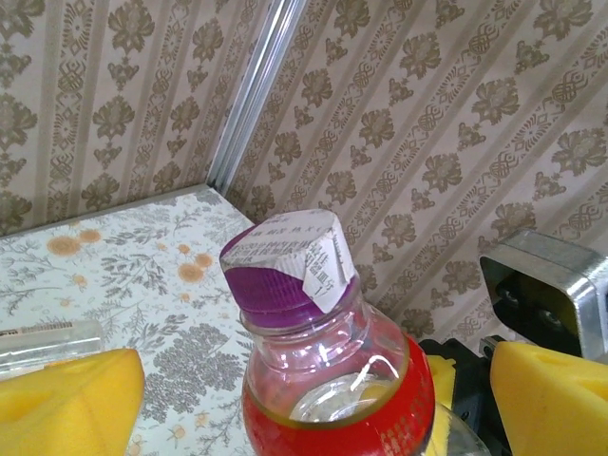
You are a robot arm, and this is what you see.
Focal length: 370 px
### With depth held fixed, what translation aligns the gripper with the purple cap at (284, 271) in centimeters? Leave out the unit. Use signs: + is left and down.
(0.7, -2.9)

